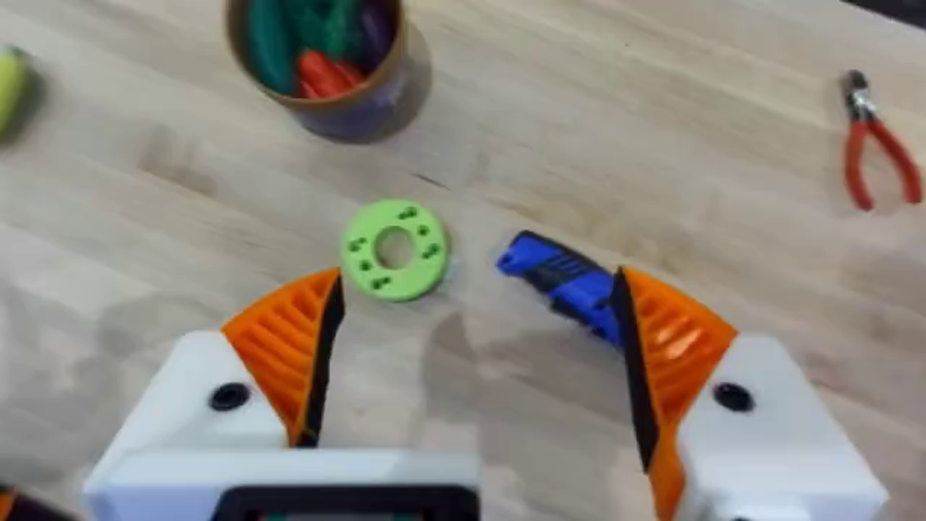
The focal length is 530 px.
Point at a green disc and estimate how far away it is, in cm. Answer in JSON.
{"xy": [400, 284], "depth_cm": 44.6}
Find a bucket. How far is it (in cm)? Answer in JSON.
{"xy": [349, 116], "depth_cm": 41.9}
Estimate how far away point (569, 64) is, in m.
0.499
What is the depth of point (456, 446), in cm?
44.4
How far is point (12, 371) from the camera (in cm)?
46.0
